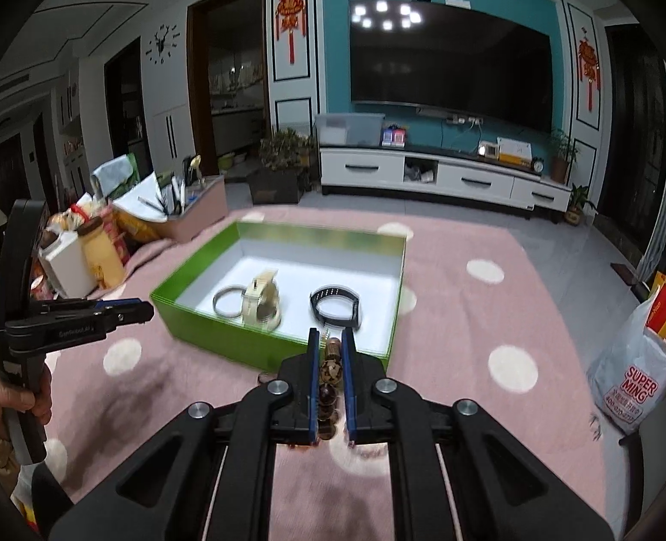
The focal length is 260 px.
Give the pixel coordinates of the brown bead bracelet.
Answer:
(329, 371)

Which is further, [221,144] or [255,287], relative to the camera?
[221,144]

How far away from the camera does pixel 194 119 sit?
2.071 metres

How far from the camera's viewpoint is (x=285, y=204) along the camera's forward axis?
185.2cm

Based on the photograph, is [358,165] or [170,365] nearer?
[170,365]

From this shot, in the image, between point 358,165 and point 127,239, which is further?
point 358,165

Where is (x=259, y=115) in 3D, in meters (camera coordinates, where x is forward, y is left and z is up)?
(3.341, 1.096, 2.312)

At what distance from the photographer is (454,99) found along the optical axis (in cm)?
150.0

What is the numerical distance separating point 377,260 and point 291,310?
143 mm

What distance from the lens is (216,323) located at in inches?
9.14

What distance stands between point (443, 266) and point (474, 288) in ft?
0.229

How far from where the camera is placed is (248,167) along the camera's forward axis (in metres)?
3.004

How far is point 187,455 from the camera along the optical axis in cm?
4.6

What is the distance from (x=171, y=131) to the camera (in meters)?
2.173

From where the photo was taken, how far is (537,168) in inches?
58.85

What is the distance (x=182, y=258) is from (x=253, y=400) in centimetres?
48.1

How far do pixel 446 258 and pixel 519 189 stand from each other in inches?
67.06

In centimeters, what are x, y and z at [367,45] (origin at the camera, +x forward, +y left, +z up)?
(140.8, -26.0, 166.7)
